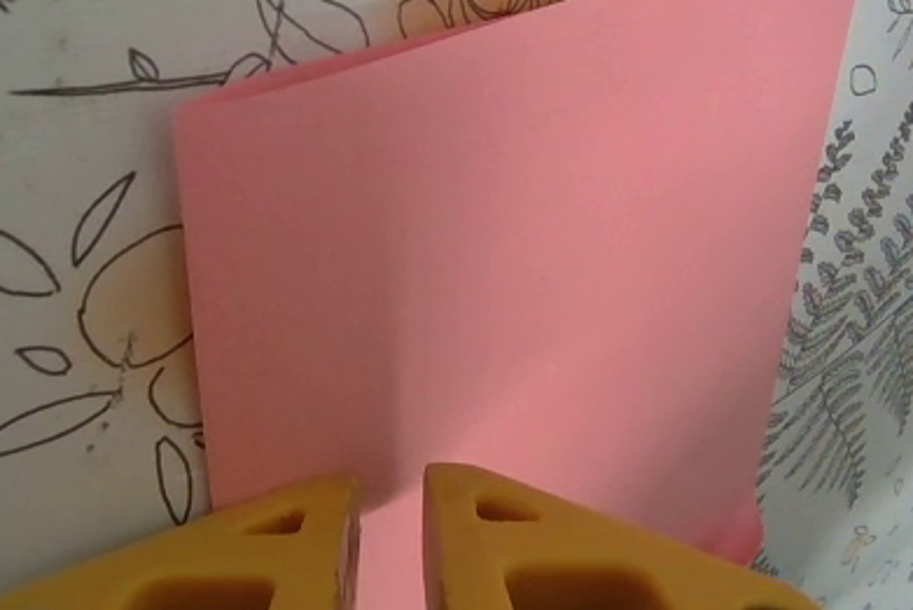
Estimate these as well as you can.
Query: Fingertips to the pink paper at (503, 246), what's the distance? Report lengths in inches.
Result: 1.2 inches
